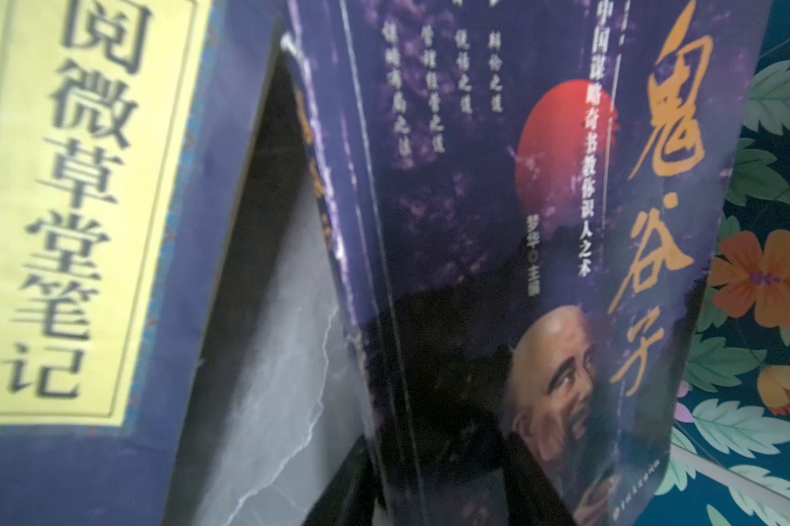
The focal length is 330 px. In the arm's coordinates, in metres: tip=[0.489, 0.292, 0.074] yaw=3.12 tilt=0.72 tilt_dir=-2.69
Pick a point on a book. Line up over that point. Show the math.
Book: pixel (521, 121)
Spot straight below the gripper: (432, 449)
Offset right in the picture ≈ 0.013 m
Offset up in the picture ≈ 0.083 m
Picture right, in the arm's axes = (cos(yaw), sin(yaw)) = (cos(3.12), sin(3.12)) = (-1.000, 0.022)
Picture up, in the arm's axes = (-sin(yaw), cos(yaw)) = (-0.022, -1.000)
Move = offset right × picture right + offset up × picture up = 0.013 × (-1.000, 0.022) + 0.083 × (-0.022, -1.000) = (-0.015, -0.083) m
New position = tip + move = (0.489, 0.292) + (-0.015, -0.083) = (0.474, 0.209) m
Distance to move = √((-0.015)² + (-0.083)²) = 0.084 m
Lined up already (within 0.02 m)? 0.084 ≥ 0.02, so no
